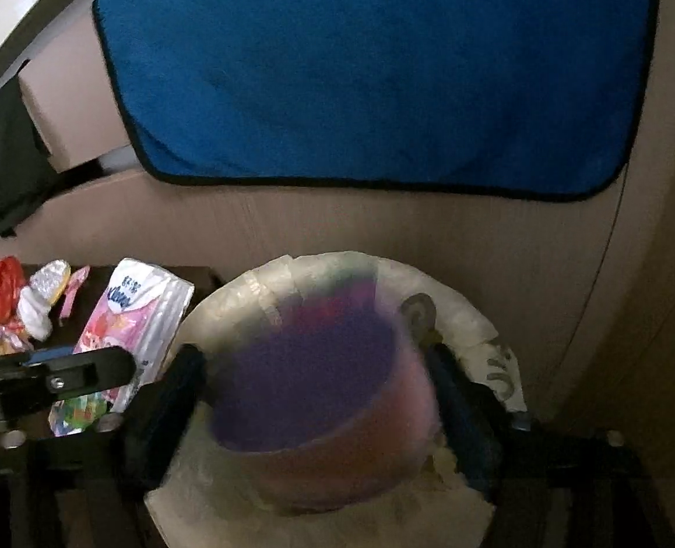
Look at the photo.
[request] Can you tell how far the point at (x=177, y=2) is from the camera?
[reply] 0.157 metres.
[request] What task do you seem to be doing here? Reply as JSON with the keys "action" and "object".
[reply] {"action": "holding or moving with the gripper", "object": "round container with a purple inside and a pinkish outside"}
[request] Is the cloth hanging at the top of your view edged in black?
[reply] Yes, the cloth has a black edge.
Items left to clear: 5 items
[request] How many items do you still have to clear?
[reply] 5 items
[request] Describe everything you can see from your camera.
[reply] A blurry round container, purple inside and pinkish outside, is between the dark gripper jaws, above a pale round surface. To the left are a tissue pack with a Kleenex logo and some shiny, colourful wrapped items on a dark surface. Behind them is a brownish panel with a blue, black-edged cloth hanging over it.
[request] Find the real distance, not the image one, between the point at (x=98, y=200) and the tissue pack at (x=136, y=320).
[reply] They're about 0.249 metres apart.
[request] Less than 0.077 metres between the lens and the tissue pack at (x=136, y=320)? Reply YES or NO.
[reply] NO
